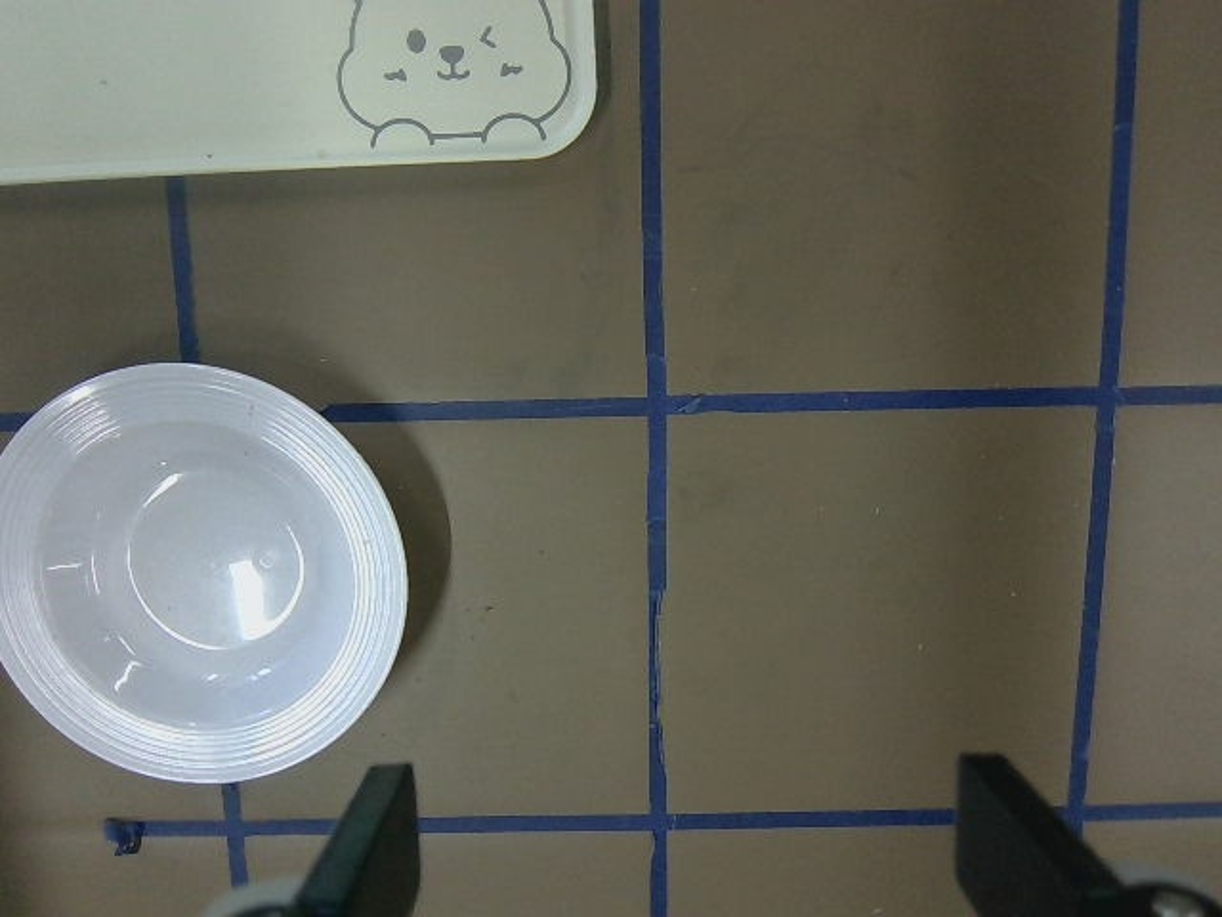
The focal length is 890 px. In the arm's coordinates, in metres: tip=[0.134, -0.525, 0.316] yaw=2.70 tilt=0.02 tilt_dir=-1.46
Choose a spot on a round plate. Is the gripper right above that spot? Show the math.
Round plate: pixel (205, 572)
Going straight down, the gripper lands at: (643, 507)
Error right in the picture ≈ -0.239 m
Error up in the picture ≈ -0.030 m
Picture right, in the arm's axes = (cos(yaw), sin(yaw)) = (cos(2.70), sin(2.70)) = (-0.904, 0.427)
Picture up, in the arm's axes = (-sin(yaw), cos(yaw)) = (-0.427, -0.904)
Move = error right · picture right + error up · picture up = -0.239 · (-0.904, 0.427) + (-0.030) · (-0.427, -0.904) = (0.229, -0.075) m
Target = tip + move = (0.134, -0.525) + (0.229, -0.075) = (0.363, -0.600) m
Distance to move = √(0.229² + (-0.075)²) = 0.241 m
Lined up (within 0.02 m)? 0.241 ≥ 0.02, so no
